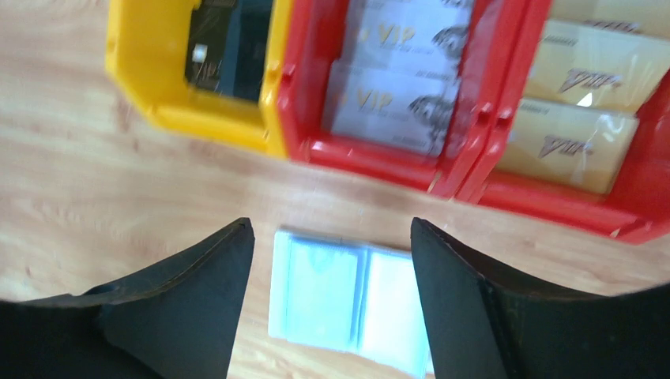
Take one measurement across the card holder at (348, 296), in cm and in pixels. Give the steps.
Real size: about 10.1 cm
Edge pixels: (345, 352), (364, 241)
Size in the image = sqrt((364 - 345)^2 + (352 - 241)^2) = 113 px
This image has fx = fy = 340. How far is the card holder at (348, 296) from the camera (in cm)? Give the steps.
Distance = focal length * real size / size in the image = 340 * 10.1 / 113 = 30.4 cm
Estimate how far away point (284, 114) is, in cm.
20.7
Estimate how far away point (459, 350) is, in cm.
9.3
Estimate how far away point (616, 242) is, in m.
0.248
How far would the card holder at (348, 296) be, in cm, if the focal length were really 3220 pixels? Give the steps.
Distance = focal length * real size / size in the image = 3220 * 10.1 / 113 = 287.8 cm
